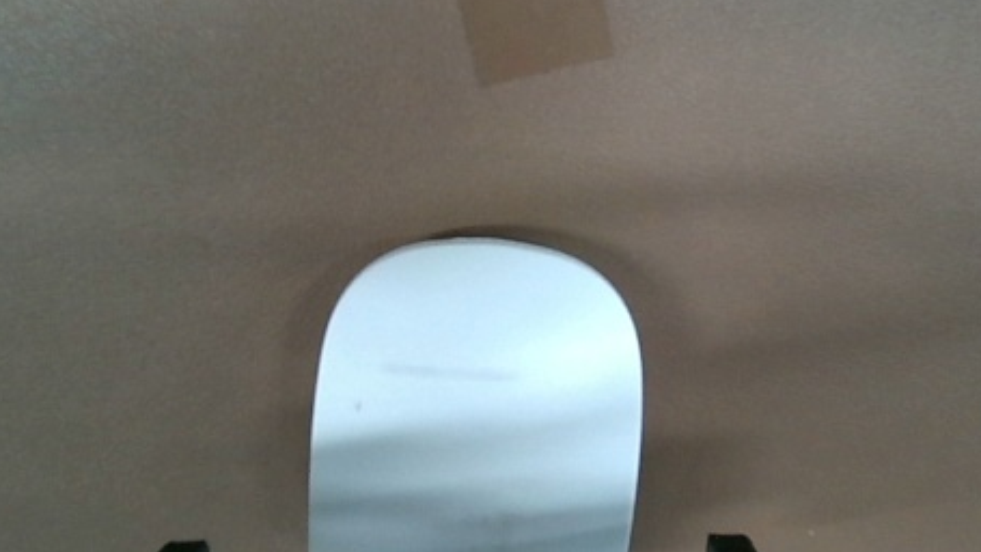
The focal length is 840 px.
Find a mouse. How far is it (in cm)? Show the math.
Location: (477, 399)
Opposite edges: (309, 479), (634, 496)
Size in the image = √((634 − 309)² + (496 − 479)²) = 325 px
Physical size ≈ 6.0 cm
Distance from the camera = focal length × physical size / size in the image = 840 × 6.0 / 325 = 15.5 cm
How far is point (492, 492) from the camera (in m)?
0.154
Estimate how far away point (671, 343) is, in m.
0.163
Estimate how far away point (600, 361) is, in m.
0.150
